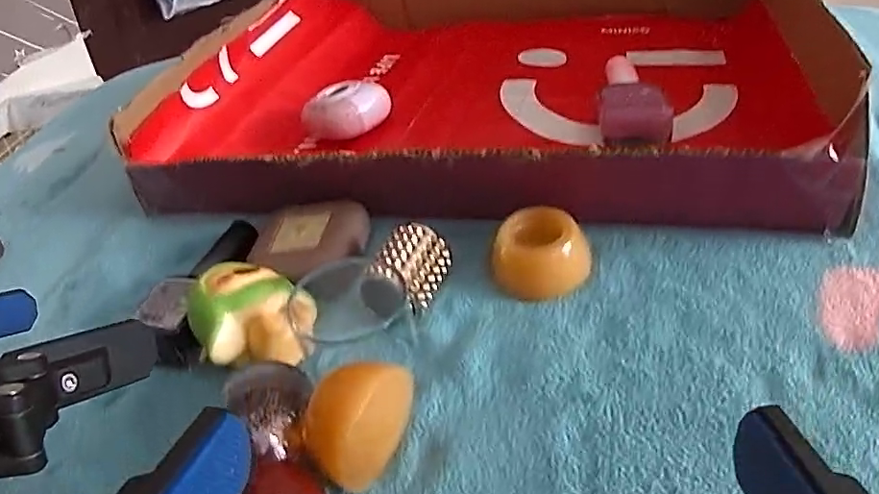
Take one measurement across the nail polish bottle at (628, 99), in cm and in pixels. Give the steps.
Real size ≈ 3.3 cm
Edge pixels: (598, 99), (667, 99)
Size in the image = 667 - 598 = 69 px
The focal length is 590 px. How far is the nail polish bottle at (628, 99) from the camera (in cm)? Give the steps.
Depth = focal length · real size / size in the image = 590 · 3.3 / 69 = 28.2 cm
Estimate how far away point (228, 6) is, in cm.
121.2
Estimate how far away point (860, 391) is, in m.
0.15
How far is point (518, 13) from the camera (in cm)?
44.3
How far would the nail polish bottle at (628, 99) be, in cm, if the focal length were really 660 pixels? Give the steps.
Depth = focal length · real size / size in the image = 660 · 3.3 / 69 = 31.6 cm
